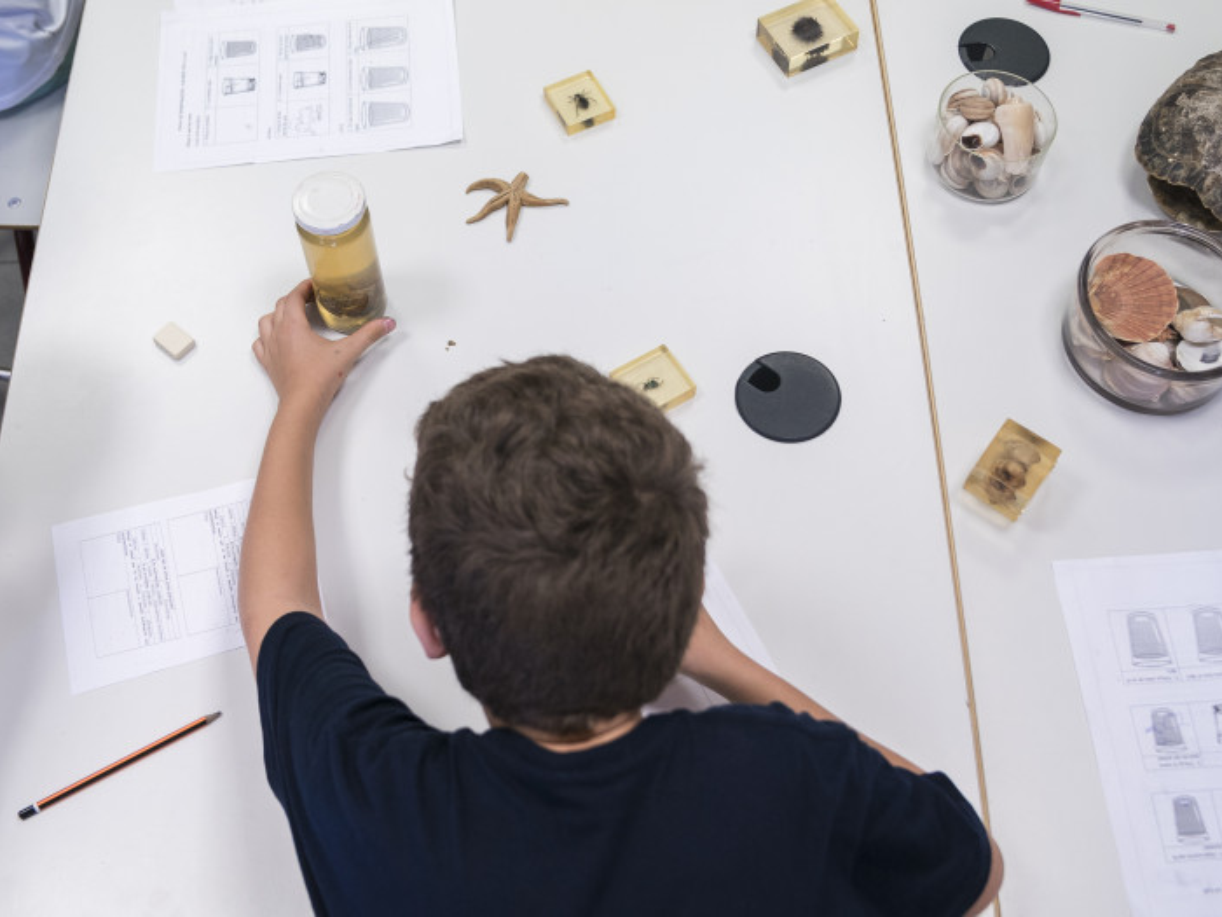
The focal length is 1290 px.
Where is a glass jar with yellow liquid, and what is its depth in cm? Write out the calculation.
Pixel: (339, 250)
Endpoints: (320, 172), (356, 329)
Apparent size = sqrt((356 - 320)^2 + (329 - 172)^2) = 161 px
Actual size ≈ 12.1 cm
Distance from the camera = focal length * actual size / apparent size = 1290 * 12.1 / 161 = 97.0 cm
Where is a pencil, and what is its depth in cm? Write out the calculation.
Pixel: (116, 767)
Endpoints: (16, 818), (219, 713)
Apparent size = sqrt((219 - 16)^2 + (818 - 713)^2) = 229 px
Actual size ≈ 15.9 cm
Distance from the camera = focal length * actual size / apparent size = 1290 * 15.9 / 229 = 89.6 cm
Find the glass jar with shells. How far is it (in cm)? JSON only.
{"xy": [1163, 317], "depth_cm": 103.7}
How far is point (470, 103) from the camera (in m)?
1.163
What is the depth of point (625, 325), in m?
1.062
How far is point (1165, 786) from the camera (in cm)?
92.0
